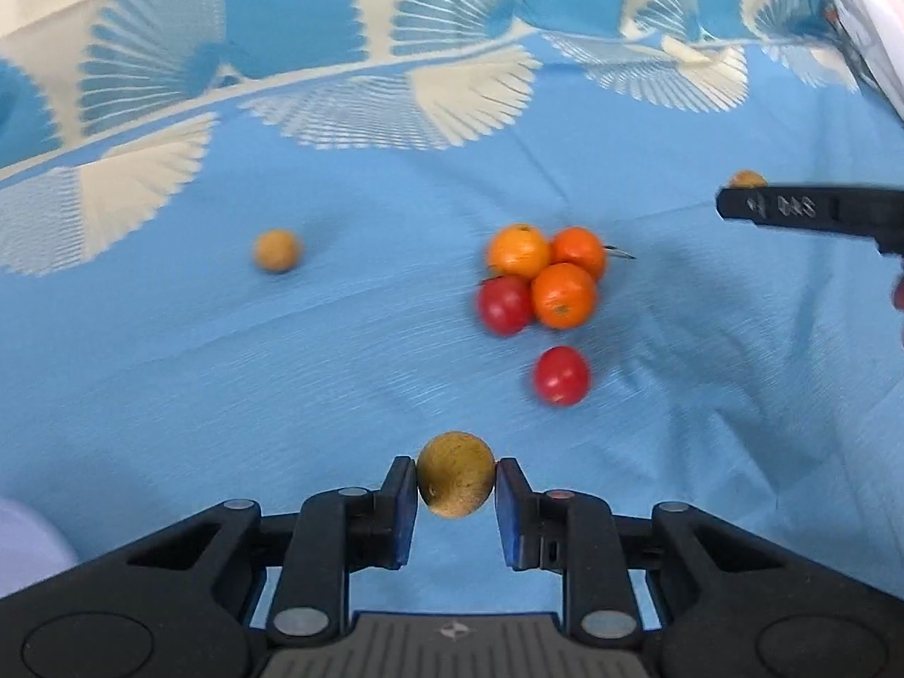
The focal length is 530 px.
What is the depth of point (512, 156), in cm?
37.2
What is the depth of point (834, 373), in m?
0.275
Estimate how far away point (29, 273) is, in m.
0.290
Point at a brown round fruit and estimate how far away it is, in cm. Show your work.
Pixel: (456, 465)
Opposite edges: (456, 431), (456, 517)
Apparent size = 517 - 431 = 86 px
Actual size: about 2.4 cm
Depth = focal length * actual size / apparent size = 530 * 2.4 / 86 = 14.8 cm
